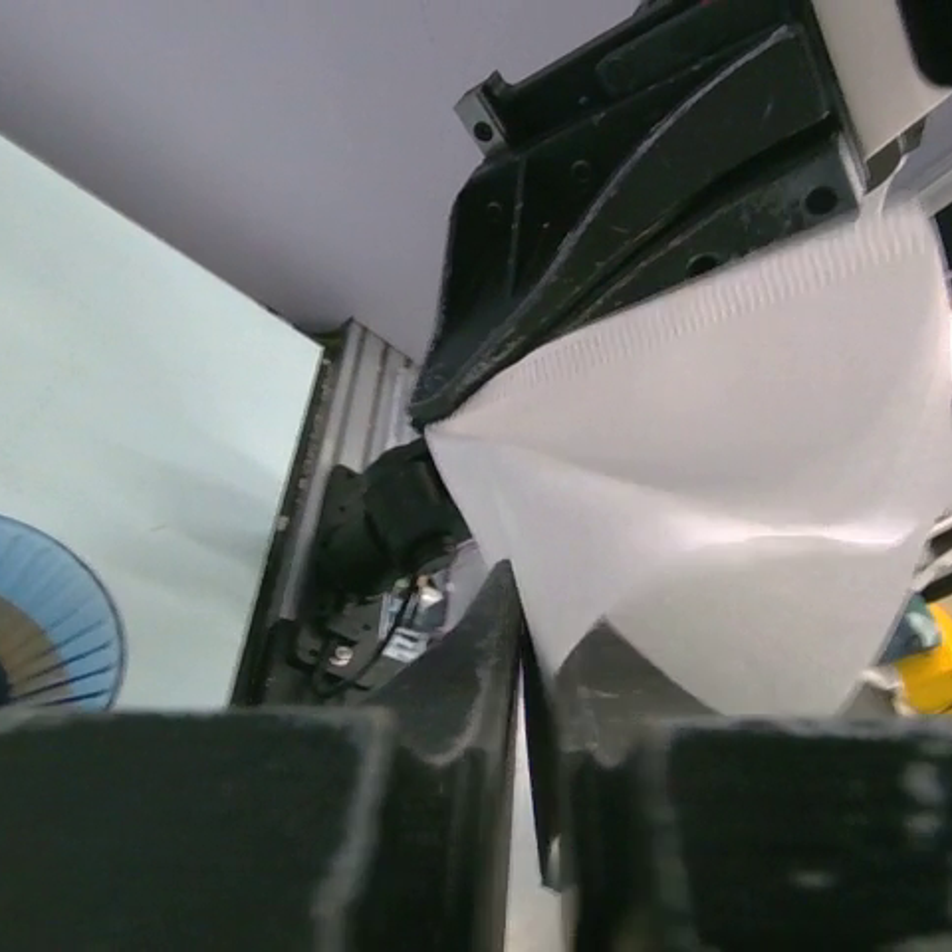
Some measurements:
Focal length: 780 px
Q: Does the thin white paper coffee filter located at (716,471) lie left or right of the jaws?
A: right
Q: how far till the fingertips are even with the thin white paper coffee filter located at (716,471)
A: 0.5 centimetres
